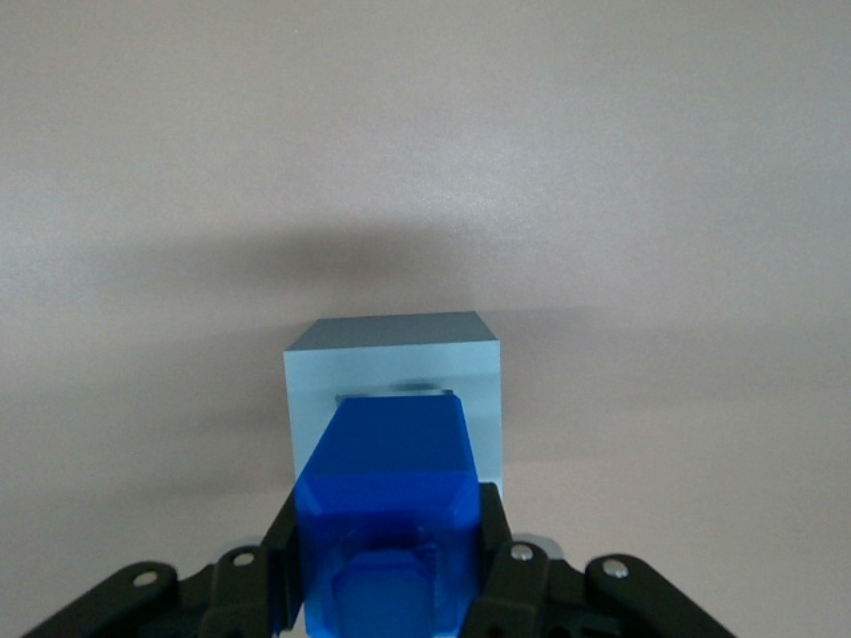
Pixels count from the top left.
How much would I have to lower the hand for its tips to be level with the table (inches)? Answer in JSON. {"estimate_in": 5.7}
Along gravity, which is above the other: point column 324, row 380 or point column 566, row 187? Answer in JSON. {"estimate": "point column 324, row 380"}
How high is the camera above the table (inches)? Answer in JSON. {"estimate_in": 11.4}
